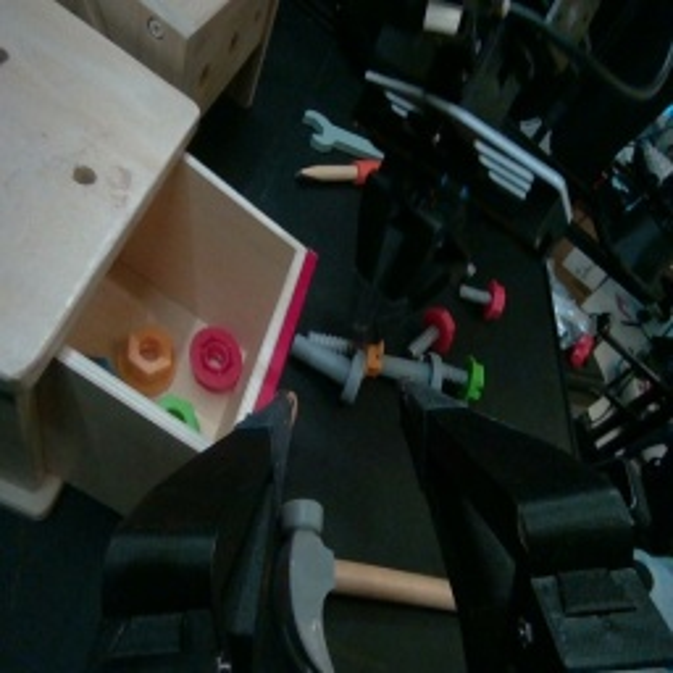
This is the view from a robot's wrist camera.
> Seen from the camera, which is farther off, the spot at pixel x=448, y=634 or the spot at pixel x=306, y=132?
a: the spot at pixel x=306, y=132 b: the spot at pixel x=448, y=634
a
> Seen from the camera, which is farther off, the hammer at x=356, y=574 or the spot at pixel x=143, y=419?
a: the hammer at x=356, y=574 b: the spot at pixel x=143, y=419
a
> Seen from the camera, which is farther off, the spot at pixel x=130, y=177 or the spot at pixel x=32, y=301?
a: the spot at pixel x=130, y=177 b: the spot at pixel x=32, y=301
a
